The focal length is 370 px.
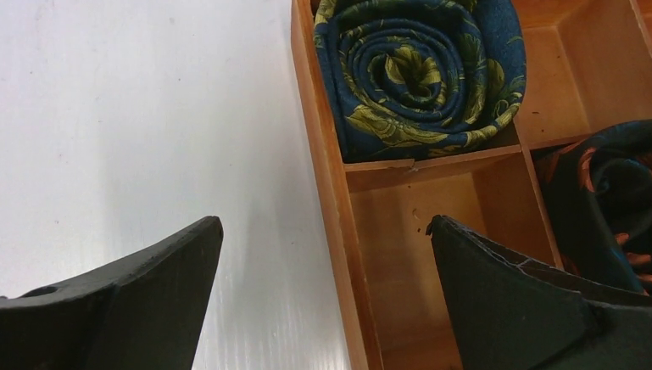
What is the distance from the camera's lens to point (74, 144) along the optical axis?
0.184 m

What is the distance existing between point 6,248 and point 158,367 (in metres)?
0.132

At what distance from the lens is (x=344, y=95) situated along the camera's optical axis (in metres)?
0.142

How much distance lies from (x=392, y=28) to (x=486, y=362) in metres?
0.141

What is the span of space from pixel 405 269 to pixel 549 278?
109 millimetres

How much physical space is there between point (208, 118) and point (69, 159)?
71mm

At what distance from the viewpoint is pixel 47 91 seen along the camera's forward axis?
0.187 meters

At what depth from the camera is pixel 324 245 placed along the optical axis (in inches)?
7.46

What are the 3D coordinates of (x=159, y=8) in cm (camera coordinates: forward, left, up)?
(20.3, 9.3, 9.8)

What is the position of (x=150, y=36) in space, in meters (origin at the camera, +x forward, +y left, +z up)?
(0.199, 0.096, 0.081)

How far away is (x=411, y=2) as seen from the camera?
0.531 feet

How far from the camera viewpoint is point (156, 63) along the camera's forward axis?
0.646 ft

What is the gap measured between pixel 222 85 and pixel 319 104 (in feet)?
0.246

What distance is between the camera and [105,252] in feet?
0.578

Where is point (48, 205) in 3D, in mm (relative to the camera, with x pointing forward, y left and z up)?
(177, 134, -10)

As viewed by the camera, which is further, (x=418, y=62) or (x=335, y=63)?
(x=418, y=62)

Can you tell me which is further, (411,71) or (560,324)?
(411,71)

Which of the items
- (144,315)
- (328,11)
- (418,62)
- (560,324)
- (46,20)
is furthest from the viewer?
(46,20)

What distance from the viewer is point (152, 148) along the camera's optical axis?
0.188 m

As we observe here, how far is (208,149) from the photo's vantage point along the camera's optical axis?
192 millimetres

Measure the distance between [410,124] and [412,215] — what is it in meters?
0.062

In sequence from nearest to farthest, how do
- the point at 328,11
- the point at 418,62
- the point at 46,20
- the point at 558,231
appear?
the point at 328,11 < the point at 558,231 < the point at 418,62 < the point at 46,20

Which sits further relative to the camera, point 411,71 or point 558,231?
point 411,71
